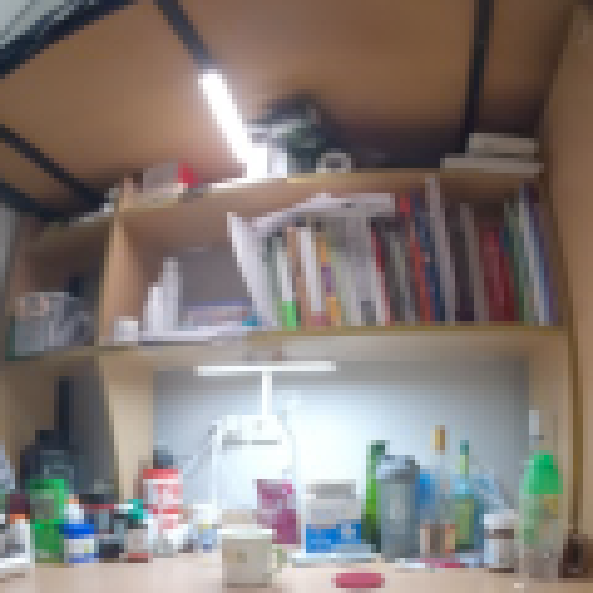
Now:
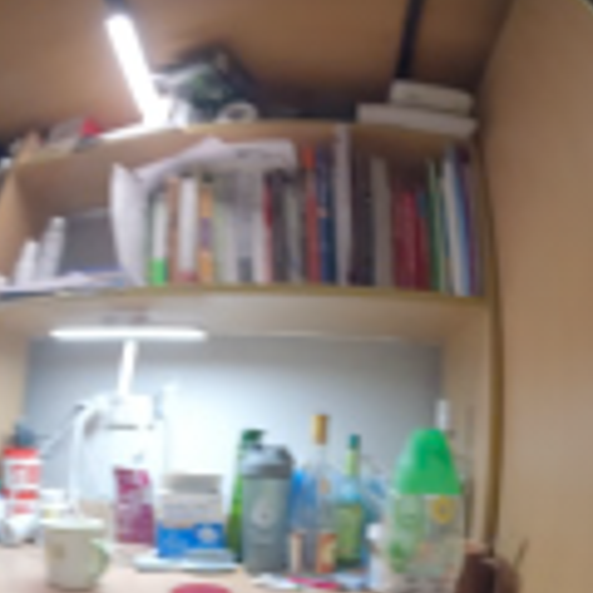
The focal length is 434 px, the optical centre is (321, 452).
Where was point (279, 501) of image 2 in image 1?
[409, 500]
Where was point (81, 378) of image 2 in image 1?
[209, 402]
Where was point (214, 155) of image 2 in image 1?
[324, 207]
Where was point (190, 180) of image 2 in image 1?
[305, 229]
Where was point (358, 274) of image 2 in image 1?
[462, 312]
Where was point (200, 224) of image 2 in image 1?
[321, 270]
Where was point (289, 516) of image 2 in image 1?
[417, 511]
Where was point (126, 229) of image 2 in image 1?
[252, 275]
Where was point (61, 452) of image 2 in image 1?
[202, 469]
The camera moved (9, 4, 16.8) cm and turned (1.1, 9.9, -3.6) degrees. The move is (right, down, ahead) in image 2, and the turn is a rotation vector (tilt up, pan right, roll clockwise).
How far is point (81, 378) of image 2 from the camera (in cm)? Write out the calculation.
Same point in image 1: (209, 402)
Lens distortion: too large to triangulate
Depth by eye ≈ 96.9 cm
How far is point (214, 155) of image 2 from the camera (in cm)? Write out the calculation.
Same point in image 1: (324, 207)
Lens distortion: too large to triangulate
Depth by eye ≈ 61.2 cm
